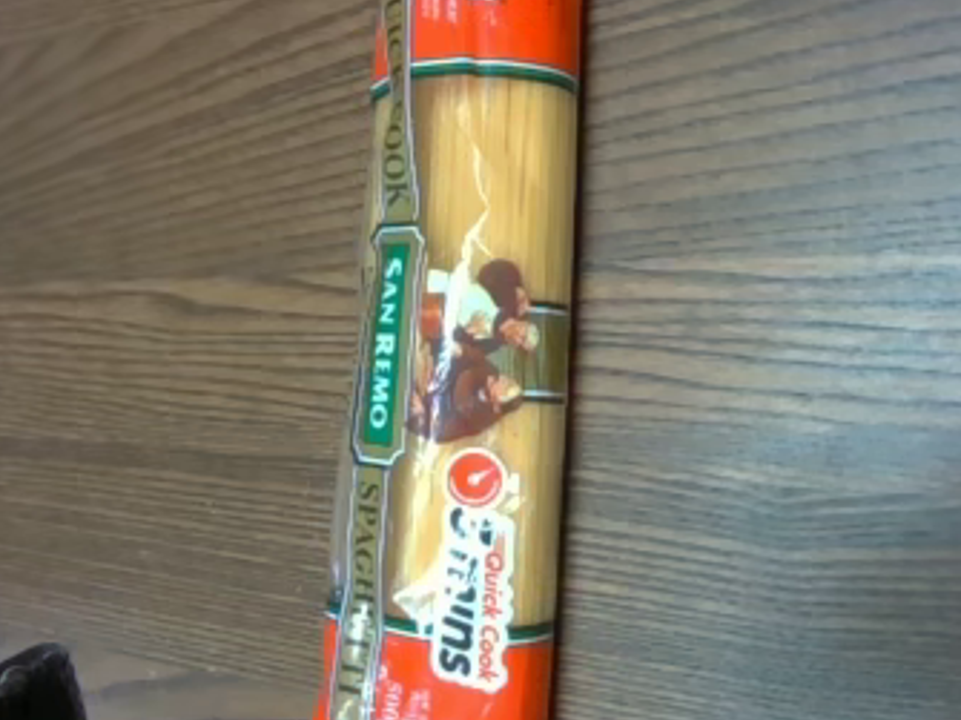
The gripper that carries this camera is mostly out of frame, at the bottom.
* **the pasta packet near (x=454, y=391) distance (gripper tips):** 20.6 cm
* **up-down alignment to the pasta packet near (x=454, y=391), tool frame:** down: 6.3 cm
